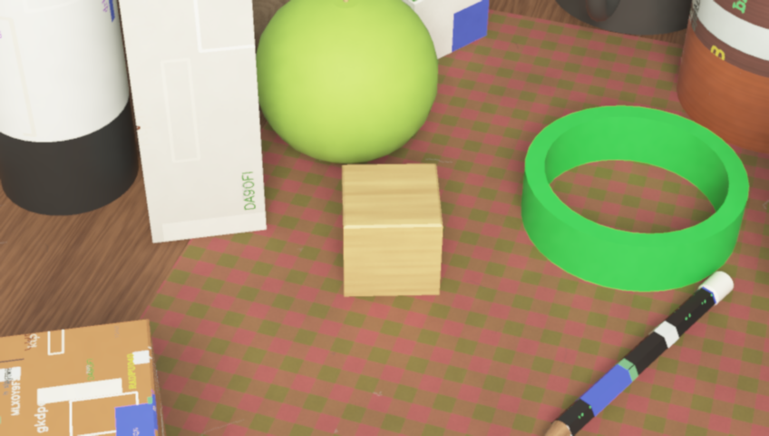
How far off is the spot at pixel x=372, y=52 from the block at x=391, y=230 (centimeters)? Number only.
8.1
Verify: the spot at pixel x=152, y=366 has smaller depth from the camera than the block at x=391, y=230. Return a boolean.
true
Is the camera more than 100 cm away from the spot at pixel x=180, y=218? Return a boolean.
false
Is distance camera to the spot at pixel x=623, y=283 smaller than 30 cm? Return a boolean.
false
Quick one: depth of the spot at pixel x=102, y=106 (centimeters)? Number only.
54.5
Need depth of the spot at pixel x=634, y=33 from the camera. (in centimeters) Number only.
67.5
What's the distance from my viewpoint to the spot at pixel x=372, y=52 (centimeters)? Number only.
54.7
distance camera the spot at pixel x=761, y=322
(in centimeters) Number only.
52.6
